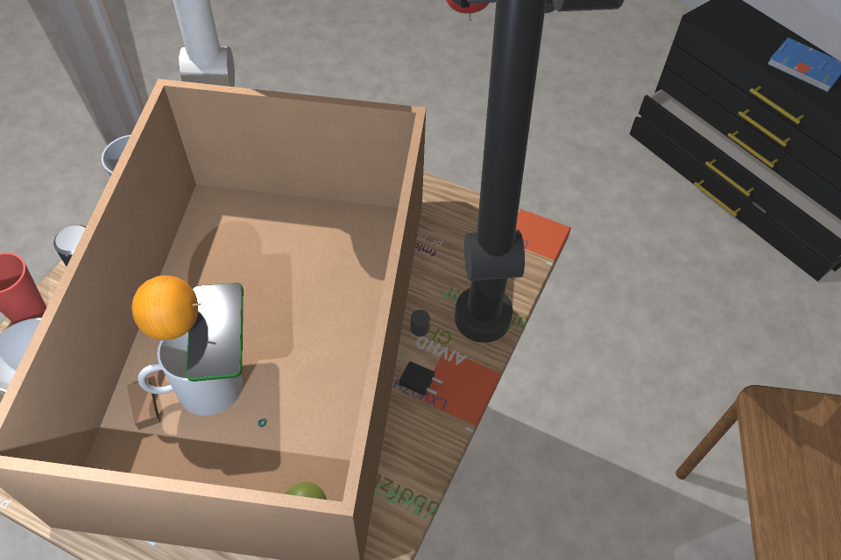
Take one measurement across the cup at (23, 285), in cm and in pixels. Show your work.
True span ≈ 8.8 cm
Edge pixels: (23, 260), (23, 320)
Span in pixels = 320 - 260 = 60 px
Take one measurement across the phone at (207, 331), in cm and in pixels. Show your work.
True span ≈ 7.0 cm
Edge pixels: (188, 331), (241, 332)
Span in pixels = √((241 - 188)² + (332 - 331)²) = 53 px
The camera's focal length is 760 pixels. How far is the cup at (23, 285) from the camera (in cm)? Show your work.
Distance from the camera = focal length × true span / span in pixels = 760 × 8.8 / 60 = 111.5 cm
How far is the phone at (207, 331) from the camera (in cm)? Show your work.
Distance from the camera = focal length × true span / span in pixels = 760 × 7.0 / 53 = 100.4 cm
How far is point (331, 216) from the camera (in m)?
1.26
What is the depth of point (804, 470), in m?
1.48
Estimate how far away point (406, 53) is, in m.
2.86
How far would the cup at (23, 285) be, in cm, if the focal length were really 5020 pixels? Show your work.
Distance from the camera = focal length × true span / span in pixels = 5020 × 8.8 / 60 = 736.3 cm
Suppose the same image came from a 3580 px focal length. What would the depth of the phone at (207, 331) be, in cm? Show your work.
Distance from the camera = focal length × true span / span in pixels = 3580 × 7.0 / 53 = 472.8 cm
